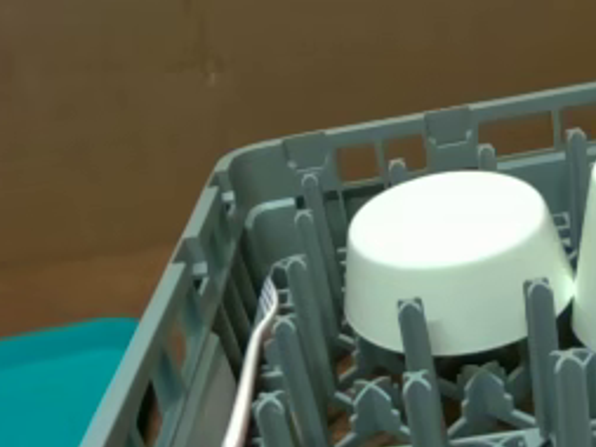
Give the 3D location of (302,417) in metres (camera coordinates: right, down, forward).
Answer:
(0.003, 0.089, 0.349)

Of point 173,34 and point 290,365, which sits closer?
point 290,365

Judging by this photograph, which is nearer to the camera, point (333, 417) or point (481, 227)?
point (481, 227)

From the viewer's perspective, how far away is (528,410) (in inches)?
14.05

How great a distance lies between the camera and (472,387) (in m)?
0.34

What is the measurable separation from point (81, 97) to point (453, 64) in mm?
292

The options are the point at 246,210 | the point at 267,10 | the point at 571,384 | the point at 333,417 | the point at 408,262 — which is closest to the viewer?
the point at 571,384

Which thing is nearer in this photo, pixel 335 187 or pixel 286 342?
pixel 286 342

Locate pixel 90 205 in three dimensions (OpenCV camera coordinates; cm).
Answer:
(-17.3, -1.5, 66.1)

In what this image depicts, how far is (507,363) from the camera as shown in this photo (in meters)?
0.36

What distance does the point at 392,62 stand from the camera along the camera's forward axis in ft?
1.89

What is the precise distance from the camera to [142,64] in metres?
0.60

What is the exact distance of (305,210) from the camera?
1.725ft

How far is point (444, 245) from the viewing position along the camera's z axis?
1.130 ft

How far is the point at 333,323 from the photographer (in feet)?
1.49

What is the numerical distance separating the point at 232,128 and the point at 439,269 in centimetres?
31.9

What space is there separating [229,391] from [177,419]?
0.198 ft

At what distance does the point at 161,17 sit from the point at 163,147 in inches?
4.06

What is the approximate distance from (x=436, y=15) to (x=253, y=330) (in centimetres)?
27.2

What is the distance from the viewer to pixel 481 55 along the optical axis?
1.855ft

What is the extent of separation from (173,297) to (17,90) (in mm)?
350

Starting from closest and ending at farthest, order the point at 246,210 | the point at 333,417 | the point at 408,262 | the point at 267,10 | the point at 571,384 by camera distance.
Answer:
1. the point at 571,384
2. the point at 408,262
3. the point at 333,417
4. the point at 246,210
5. the point at 267,10

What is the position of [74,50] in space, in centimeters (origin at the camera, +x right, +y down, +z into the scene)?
(-17.1, -13.3, 60.4)
